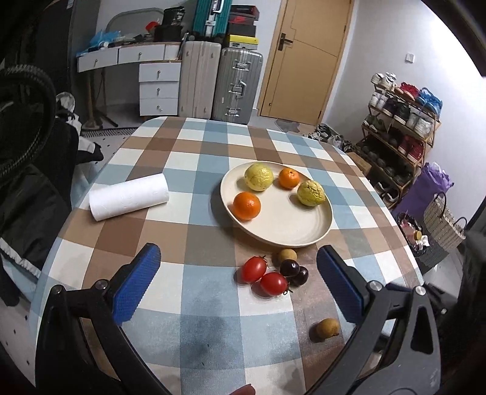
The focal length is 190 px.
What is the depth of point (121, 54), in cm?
96.3
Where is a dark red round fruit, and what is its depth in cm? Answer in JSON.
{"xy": [274, 283], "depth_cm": 18.9}
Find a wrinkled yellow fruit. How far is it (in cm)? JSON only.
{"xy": [258, 176], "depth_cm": 31.1}
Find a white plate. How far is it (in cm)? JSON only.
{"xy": [284, 222], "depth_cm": 29.4}
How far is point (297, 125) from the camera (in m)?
2.161
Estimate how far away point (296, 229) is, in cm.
28.6
